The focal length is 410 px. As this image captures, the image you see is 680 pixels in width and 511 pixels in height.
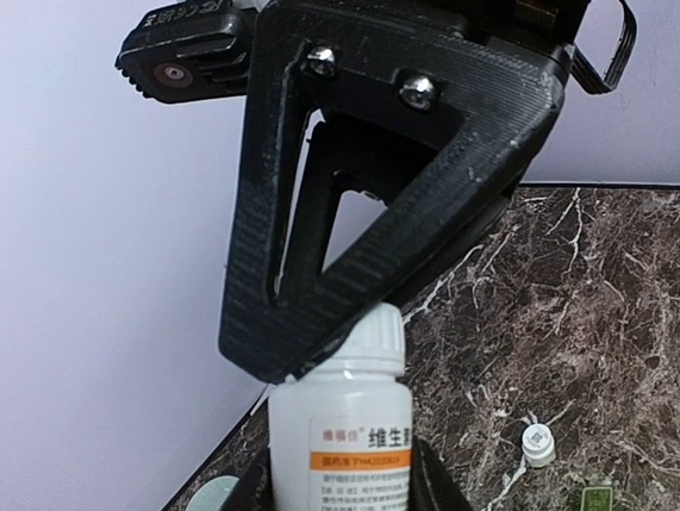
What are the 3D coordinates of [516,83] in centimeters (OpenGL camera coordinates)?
(3.1, 3.0, -6.3)

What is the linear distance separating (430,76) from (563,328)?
17.18 inches

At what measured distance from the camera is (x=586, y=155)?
603 millimetres

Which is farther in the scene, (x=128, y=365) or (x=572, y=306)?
(x=128, y=365)

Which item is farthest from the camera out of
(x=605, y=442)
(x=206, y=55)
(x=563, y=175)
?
(x=563, y=175)

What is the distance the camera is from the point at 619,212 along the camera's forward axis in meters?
0.484

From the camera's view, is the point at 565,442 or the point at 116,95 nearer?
the point at 565,442

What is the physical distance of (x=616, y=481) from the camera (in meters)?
0.262

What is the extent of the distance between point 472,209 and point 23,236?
0.505 metres

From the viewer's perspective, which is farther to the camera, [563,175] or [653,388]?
[563,175]

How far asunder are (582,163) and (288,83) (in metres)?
0.707

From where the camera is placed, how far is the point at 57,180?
40.4cm

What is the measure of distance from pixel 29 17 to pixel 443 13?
545 millimetres

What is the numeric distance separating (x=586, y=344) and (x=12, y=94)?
2.352 feet

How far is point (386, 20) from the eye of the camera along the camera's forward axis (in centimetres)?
7.0

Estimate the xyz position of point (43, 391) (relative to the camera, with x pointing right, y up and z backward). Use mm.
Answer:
(-374, -174, -403)

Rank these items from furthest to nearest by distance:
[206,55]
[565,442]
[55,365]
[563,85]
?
1. [55,365]
2. [565,442]
3. [206,55]
4. [563,85]

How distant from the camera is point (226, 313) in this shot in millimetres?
79

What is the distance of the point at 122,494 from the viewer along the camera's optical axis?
46.8 centimetres

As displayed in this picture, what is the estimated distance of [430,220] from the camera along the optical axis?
0.069 m

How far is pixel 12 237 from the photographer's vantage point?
37.3 centimetres

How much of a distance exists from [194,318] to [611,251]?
0.564 m

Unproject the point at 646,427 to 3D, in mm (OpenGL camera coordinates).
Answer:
(281, -159, -280)
